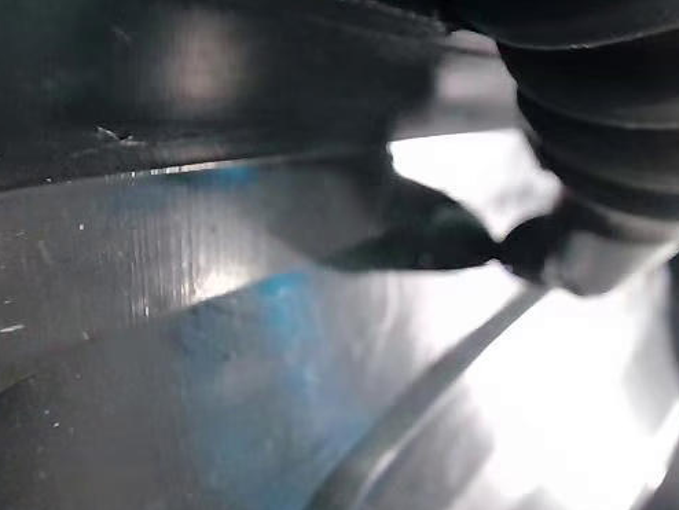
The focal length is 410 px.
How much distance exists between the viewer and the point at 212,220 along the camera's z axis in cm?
8.2

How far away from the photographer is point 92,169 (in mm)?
70

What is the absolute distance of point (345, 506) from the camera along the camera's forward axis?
3.70 inches

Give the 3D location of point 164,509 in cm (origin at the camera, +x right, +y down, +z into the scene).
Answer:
(-3.0, 4.4, 7.2)

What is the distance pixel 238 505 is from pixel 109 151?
0.226ft

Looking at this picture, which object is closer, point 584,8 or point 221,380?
point 584,8

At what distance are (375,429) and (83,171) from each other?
0.277 ft

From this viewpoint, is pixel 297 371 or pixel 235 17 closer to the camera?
pixel 235 17

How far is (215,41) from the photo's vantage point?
0.201ft

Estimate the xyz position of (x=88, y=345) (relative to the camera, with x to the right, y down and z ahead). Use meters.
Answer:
(-0.041, 0.015, 0.068)

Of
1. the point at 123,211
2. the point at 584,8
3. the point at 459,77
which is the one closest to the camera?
the point at 584,8

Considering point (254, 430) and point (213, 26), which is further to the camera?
point (254, 430)

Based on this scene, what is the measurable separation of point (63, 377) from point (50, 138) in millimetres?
37

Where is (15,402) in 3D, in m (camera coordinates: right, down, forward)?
(-0.048, 0.022, 0.062)

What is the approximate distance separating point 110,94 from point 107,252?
0.025 meters

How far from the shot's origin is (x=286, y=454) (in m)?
0.087

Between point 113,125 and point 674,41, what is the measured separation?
81mm

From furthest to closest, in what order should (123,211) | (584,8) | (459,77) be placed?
(459,77) → (123,211) → (584,8)

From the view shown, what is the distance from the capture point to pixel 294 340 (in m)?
0.090

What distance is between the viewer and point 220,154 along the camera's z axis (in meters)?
0.083

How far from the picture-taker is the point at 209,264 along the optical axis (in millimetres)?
81

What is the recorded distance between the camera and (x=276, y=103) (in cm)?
7.7

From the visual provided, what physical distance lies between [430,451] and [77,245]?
0.316 ft
